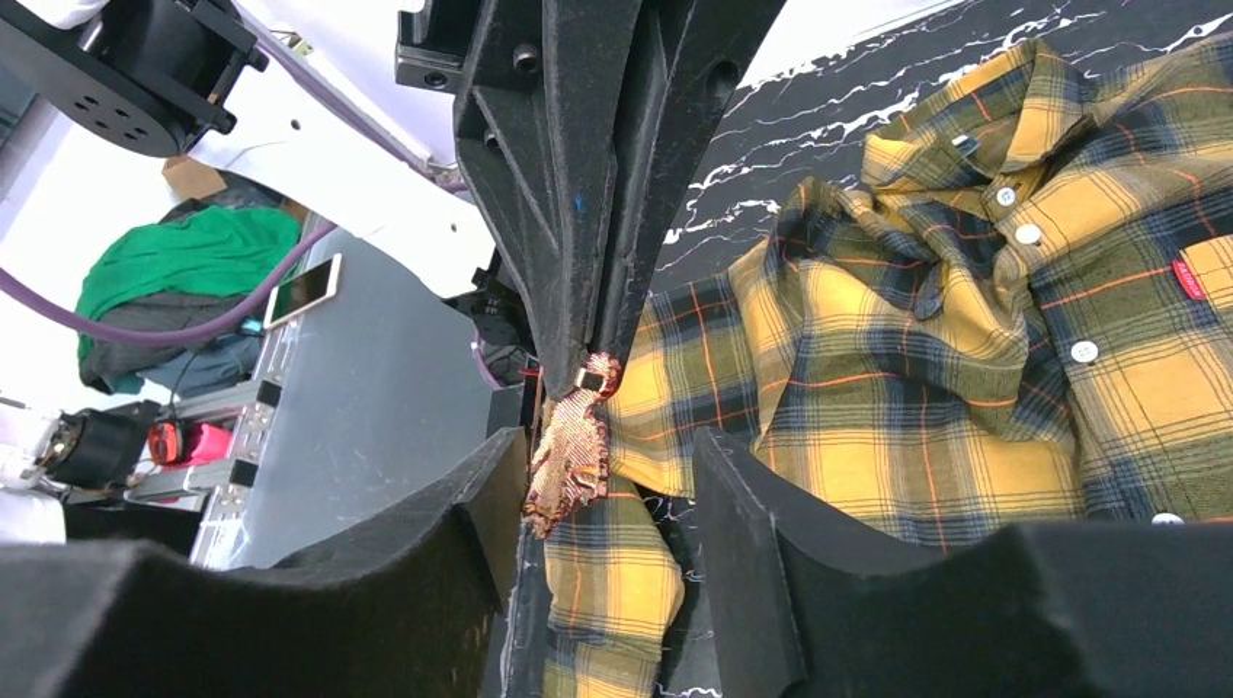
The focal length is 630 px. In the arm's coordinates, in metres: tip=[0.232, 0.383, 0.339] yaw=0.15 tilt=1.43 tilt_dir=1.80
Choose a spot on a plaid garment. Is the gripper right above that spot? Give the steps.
Plaid garment: pixel (957, 352)
Spot straight below the gripper: (584, 430)
Offset right in the image ≈ 0.100 m
Offset up in the image ≈ 0.121 m
Image right, in the arm's axes = (cos(yaw), sin(yaw)) = (cos(0.15), sin(0.15)) = (0.989, 0.149)
Image up, in the arm's axes = (-sin(yaw), cos(yaw)) = (-0.149, 0.989)
Move = offset right · image right + offset up · image up = 0.100 · (0.989, 0.149) + 0.121 · (-0.149, 0.989) = (0.081, 0.135) m
Target = tip + move = (0.232, 0.383) + (0.081, 0.135) = (0.313, 0.518) m
Length of the move = √(0.081² + 0.135²) = 0.157 m
Lined up (within 0.02 m)? 0.157 ≥ 0.02, so no
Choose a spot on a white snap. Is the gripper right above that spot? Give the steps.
White snap: pixel (1085, 349)
Spot straight below the gripper: (584, 430)
Offset right in the image ≈ 0.164 m
Offset up in the image ≈ 0.117 m
Image right, in the arm's axes = (cos(yaw), sin(yaw)) = (cos(0.15), sin(0.15)) = (0.989, 0.149)
Image up, in the arm's axes = (-sin(yaw), cos(yaw)) = (-0.149, 0.989)
Move = offset right · image right + offset up · image up = 0.164 · (0.989, 0.149) + 0.117 · (-0.149, 0.989) = (0.145, 0.140) m
Target = tip + move = (0.232, 0.383) + (0.145, 0.140) = (0.377, 0.523) m
Length of the move = √(0.145² + 0.140²) = 0.202 m
Lined up (within 0.02 m)? 0.202 ≥ 0.02, so no
